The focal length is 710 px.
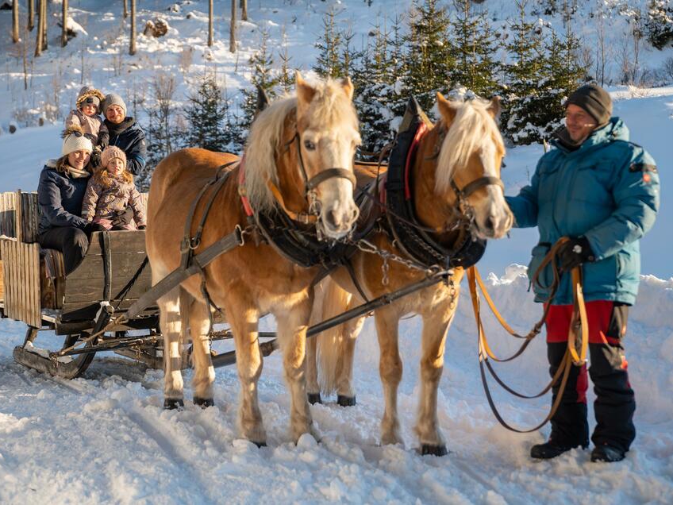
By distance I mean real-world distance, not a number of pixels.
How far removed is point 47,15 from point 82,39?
17.7 ft

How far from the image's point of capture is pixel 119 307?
18.2 ft

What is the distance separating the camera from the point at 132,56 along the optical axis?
2932 centimetres

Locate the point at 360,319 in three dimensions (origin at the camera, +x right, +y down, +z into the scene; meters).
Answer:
(0.18, 0.50, 5.29)

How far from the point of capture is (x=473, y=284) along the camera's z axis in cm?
403

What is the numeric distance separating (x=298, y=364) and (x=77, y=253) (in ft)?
7.39

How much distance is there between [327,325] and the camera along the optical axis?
13.8 feet

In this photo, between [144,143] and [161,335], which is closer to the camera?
[161,335]

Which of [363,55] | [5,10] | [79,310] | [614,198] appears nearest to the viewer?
[614,198]

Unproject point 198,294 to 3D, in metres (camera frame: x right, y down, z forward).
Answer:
(-0.91, 0.27, 4.64)

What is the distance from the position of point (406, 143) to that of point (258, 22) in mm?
30783

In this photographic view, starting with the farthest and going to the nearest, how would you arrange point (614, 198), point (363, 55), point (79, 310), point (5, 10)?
point (5, 10) > point (363, 55) > point (79, 310) > point (614, 198)

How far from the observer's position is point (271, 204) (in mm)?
3687

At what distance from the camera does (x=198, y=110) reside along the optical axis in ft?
59.4

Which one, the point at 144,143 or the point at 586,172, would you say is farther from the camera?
the point at 144,143

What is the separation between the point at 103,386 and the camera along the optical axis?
18.0 feet

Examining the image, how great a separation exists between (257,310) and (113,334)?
3689 mm

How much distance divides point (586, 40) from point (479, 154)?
24.1m

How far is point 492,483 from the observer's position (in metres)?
3.35

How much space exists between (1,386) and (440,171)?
4.04 m

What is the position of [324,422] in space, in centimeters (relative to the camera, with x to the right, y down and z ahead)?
(-8, 107, 447)

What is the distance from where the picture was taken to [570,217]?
138 inches

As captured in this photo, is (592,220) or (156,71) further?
(156,71)
